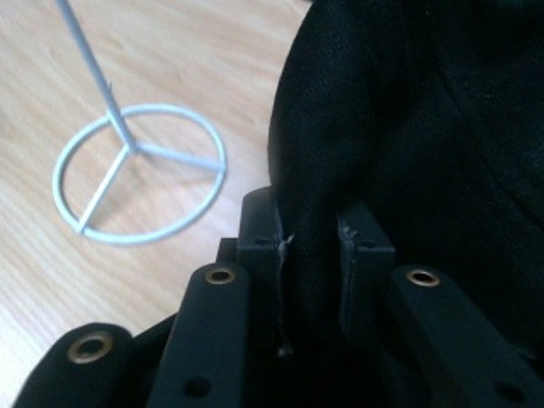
**which of the spot at pixel (106, 252) and the spot at pixel (16, 385) does the camera see from farther away**
spot at pixel (106, 252)

**Estimate the distance that separates the spot at pixel (16, 385) and the spot at pixel (106, 252). Report lengths in centimeters. Just the number.**
9.3

**What's the range from the camera to the spot at pixel (208, 179) (centimeters)? Just the number.**
29.5

**For this image, is the spot at pixel (194, 80) less than 20cm away from the camera? (yes/no)**
no

